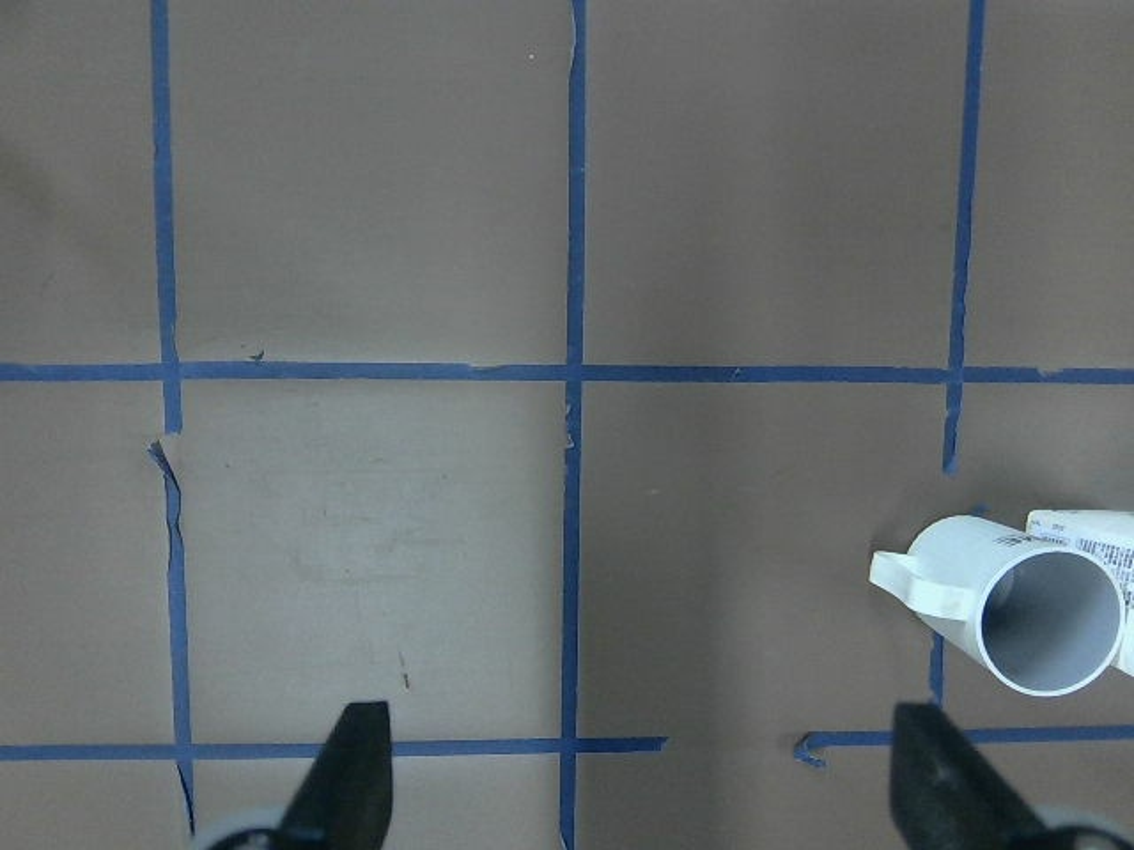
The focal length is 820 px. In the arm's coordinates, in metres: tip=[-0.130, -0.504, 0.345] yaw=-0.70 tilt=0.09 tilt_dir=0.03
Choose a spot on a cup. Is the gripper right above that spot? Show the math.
Cup: pixel (1046, 622)
Spot straight below the gripper: (558, 492)
Error right in the image ≈ 0.286 m
Error up in the image ≈ -0.079 m
Image right, in the arm's axes = (cos(yaw), sin(yaw)) = (cos(-0.70), sin(-0.70)) = (0.765, -0.644)
Image up, in the arm's axes = (-sin(yaw), cos(yaw)) = (0.644, 0.765)
Move = error right · image right + error up · image up = 0.286 · (0.765, -0.644) + (-0.079) · (0.644, 0.765) = (0.168, -0.245) m
New position = tip + move = (-0.130, -0.504) + (0.168, -0.245) = (0.038, -0.749) m
Length of the move = √(0.168² + (-0.245)²) = 0.297 m
Lined up (within 0.02 m)? 0.297 ≥ 0.02, so no
